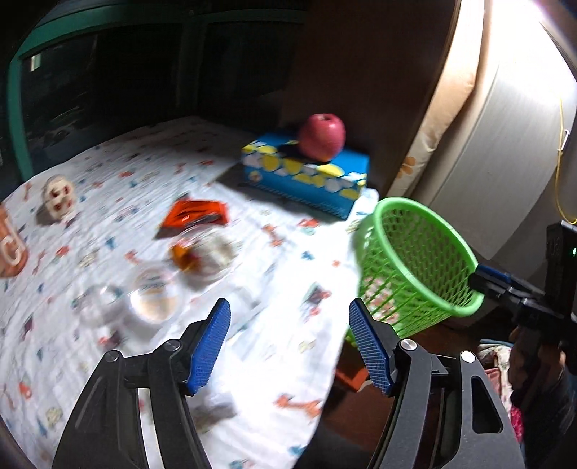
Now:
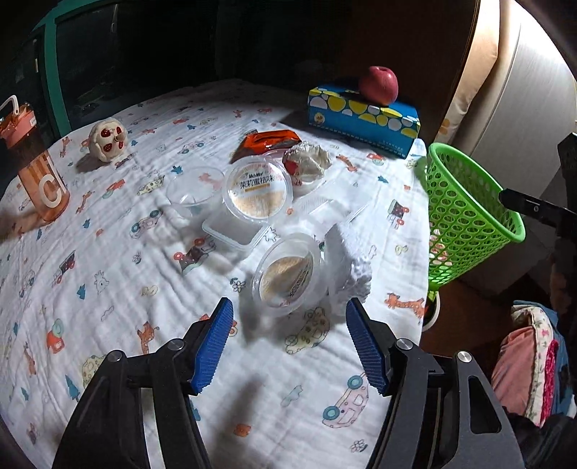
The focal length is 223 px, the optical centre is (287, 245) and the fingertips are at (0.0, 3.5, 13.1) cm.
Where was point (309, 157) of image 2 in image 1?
[211, 251]
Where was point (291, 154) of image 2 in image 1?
[193, 248]
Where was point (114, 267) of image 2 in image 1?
[60, 338]
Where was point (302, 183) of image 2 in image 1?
[206, 274]
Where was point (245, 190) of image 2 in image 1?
[146, 293]
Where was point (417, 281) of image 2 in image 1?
[316, 382]
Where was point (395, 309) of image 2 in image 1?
[284, 410]
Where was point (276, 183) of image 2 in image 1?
[170, 289]
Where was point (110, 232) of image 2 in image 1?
[56, 303]
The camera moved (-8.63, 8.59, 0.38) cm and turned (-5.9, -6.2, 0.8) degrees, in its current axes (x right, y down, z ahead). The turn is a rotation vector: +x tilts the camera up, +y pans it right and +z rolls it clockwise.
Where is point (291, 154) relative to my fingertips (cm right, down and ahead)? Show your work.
Match in image 1: (193, 248)
Lens distortion: too large to triangulate
Depth: about 25.2 cm
Right of the camera: about 0.4 cm
Down from the camera: about -10.9 cm
From the fingertips = (right, down, depth) - fingertips = (0.4, -10.9, 25.2) - (0.0, 3.5, 13.1) = (0.4, -14.4, 12.1) cm
Between the fingers? no
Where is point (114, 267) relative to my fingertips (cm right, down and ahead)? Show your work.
Match in image 1: (60, 338)
Lens distortion: too large to triangulate
Depth: about 19.2 cm
Right of the camera: about -19.4 cm
Down from the camera: about 2.4 cm
From the fingertips = (right, down, depth) - fingertips = (-19.4, 2.4, 19.2) - (0.0, 3.5, 13.1) = (-19.4, -1.1, 6.1) cm
Between the fingers? no
